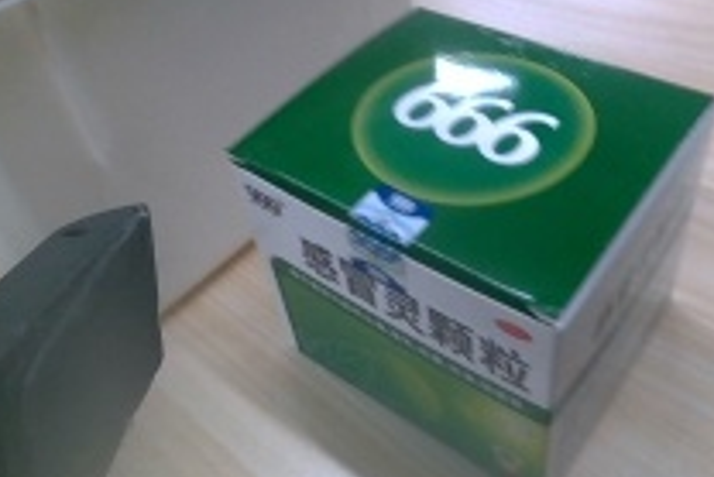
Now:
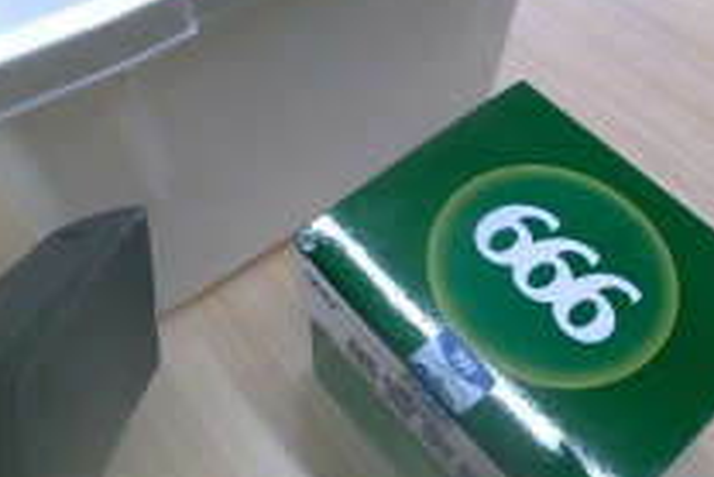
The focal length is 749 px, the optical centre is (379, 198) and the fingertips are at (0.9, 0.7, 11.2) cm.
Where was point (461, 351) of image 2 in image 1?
[398, 196]
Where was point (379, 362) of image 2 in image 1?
[329, 243]
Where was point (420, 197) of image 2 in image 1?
[336, 97]
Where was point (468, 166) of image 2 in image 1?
[378, 69]
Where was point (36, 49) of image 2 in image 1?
out of view
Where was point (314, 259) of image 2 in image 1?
[247, 166]
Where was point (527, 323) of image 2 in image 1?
[456, 163]
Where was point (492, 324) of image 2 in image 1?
[423, 171]
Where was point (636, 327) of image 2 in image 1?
[559, 145]
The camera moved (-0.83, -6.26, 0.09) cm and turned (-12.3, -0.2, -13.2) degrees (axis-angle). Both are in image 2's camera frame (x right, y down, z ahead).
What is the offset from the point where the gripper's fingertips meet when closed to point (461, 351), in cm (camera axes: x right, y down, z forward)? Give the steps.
In image 1: (398, 196)
Lens distortion: small
Without the rotation = (398, 196) rotated by (12.3, 0.2, 13.2) degrees = (420, 39)
Disparity in y = 39 - 351 = -312 px
Pixels from centre = 39 - 198 = -159 px
Depth = (focal length * move down - pixels from centre * move ahead) / disparity = (749 * (-6.26) - (-159) * 0.09) / (-312) = (-4688.74 - (-14.31)) / (-312) = -4674.43 / (-312) = 15.0 cm
Right of the camera = (x - centre x) * depth / focal length = (461 - 379) * 15.0 / 749 = 1.6 cm
Down from the camera = (y - centre y) * depth / focal length = (351 - 198) * 15.0 / 749 = 3.1 cm
From the fingertips = (right, down, depth) - fingertips = (1.6, 3.1, 15.0) - (0.9, 0.7, 11.2) = (0.7, 2.4, 3.8) cm
If I closed now, would that point be between the fingertips? no
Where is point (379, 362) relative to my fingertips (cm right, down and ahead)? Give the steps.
In image 1: (329, 243)
Lens distortion: small
Without the rotation = (329, 243) rotated by (12.3, 0.2, 13.2) degrees = (341, 70)
Disparity in y = 70 - 362 = -292 px
Pixels from centre = 70 - 198 = -128 px
Depth = (focal length * move down - pixels from centre * move ahead) / disparity = (749 * (-6.26) - (-128) * 0.09) / (-292) = (-4688.74 - (-11.52)) / (-292) = -4677.22 / (-292) = 16.0 cm
Right of the camera = (x - centre x) * depth / focal length = (379 - 379) * 16.0 / 749 = 0.0 cm
Down from the camera = (y - centre y) * depth / focal length = (362 - 198) * 16.0 / 749 = 3.5 cm
From the fingertips = (right, down, depth) - fingertips = (0.0, 3.5, 16.0) - (0.9, 0.7, 11.2) = (-0.9, 2.8, 4.8) cm
If I closed now, would that point be between the fingertips? no
